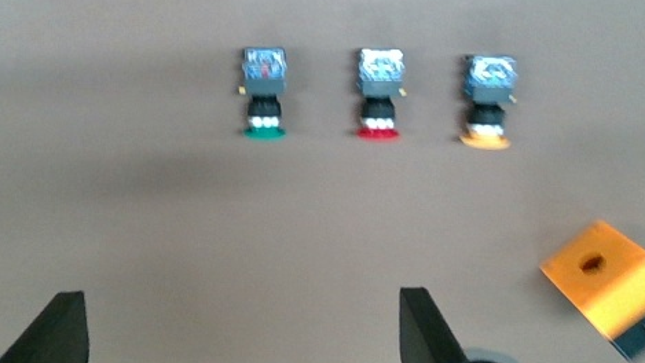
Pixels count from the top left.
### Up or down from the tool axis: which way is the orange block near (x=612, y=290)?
down

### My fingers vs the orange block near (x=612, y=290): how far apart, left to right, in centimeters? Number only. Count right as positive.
+27.9

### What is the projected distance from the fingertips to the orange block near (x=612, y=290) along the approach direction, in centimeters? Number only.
24.1

